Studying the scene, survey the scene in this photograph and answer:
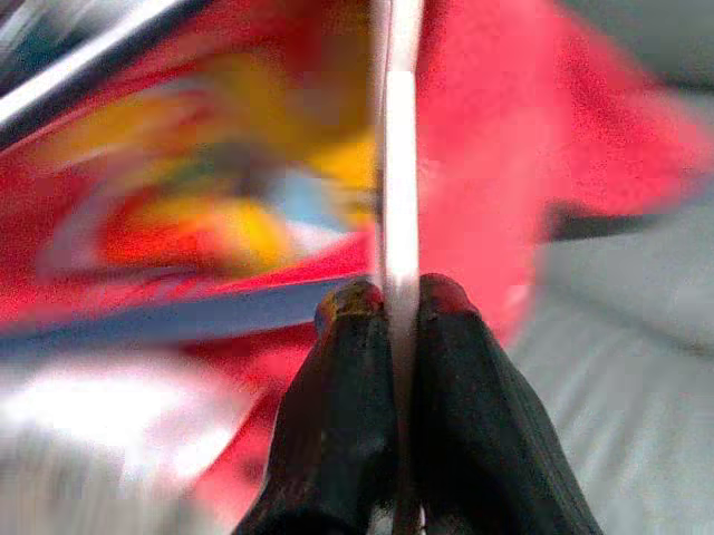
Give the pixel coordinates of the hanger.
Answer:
[393,135]

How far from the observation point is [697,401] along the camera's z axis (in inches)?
14.01

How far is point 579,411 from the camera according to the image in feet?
1.25

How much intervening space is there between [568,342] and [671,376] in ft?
0.27

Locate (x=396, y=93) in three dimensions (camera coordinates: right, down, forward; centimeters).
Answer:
(0.8, -3.5, 9.2)

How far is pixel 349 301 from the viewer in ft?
0.26

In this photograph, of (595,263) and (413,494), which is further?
(595,263)

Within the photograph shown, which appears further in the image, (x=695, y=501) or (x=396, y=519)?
(x=695, y=501)

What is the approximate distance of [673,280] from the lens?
0.41 metres

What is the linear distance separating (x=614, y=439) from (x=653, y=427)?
0.101 feet

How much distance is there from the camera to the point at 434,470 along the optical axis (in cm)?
6.2

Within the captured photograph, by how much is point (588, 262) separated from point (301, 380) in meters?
0.46

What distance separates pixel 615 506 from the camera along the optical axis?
339mm

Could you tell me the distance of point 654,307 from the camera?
1.334 feet

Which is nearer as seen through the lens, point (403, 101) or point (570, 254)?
point (403, 101)

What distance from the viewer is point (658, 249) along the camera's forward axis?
1.407ft

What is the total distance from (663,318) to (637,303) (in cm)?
2.3

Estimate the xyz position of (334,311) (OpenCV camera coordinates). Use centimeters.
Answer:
(-0.4, 0.9, 7.7)
